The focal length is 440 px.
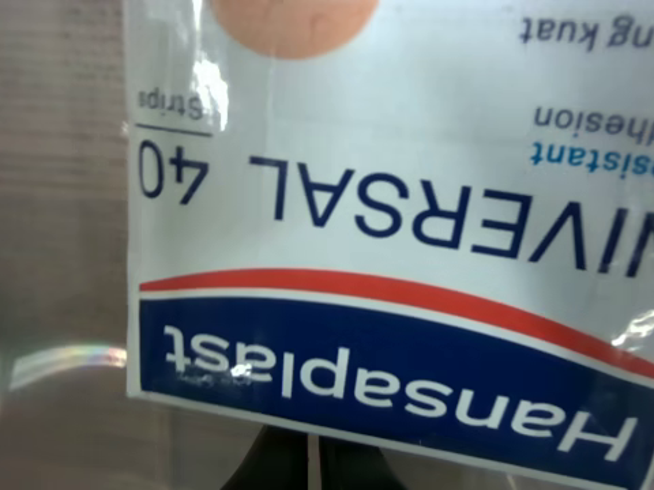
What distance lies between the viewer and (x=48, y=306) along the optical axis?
11.6cm

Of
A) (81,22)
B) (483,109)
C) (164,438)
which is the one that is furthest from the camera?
(164,438)

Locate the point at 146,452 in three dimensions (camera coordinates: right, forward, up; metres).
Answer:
(-0.051, 0.123, -0.058)

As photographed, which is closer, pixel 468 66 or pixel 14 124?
pixel 468 66

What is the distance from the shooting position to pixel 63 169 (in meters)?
0.11

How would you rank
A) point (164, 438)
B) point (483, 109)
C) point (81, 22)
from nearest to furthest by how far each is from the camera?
point (483, 109)
point (81, 22)
point (164, 438)

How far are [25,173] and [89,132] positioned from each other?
0.02 metres

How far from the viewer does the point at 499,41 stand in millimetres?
74

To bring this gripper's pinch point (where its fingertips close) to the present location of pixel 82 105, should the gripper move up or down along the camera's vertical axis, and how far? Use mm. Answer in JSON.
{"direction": "up", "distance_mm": 67}

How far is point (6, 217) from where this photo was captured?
0.364ft

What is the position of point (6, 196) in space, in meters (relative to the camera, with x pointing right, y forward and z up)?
(-0.081, 0.110, 0.012)

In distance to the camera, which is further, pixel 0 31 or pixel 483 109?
pixel 0 31

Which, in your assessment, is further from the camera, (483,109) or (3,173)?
(3,173)

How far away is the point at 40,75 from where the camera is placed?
0.10 meters

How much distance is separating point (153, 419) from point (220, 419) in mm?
19

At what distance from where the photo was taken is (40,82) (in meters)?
0.10

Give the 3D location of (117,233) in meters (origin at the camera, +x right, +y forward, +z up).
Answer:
(-0.052, 0.109, 0.003)

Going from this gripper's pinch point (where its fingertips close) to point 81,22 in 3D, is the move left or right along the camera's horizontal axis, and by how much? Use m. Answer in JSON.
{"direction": "left", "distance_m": 0.054}

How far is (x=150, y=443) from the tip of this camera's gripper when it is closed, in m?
0.06

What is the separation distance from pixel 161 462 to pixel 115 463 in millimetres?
14

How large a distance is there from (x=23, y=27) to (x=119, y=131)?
3.1 centimetres

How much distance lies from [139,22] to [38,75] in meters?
0.03

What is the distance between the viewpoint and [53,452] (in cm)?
12.7

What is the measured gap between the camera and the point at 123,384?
11.8 cm

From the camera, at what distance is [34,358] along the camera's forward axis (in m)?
0.12

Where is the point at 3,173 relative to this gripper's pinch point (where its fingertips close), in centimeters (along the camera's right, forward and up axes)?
(-8.0, 1.3, 5.2)
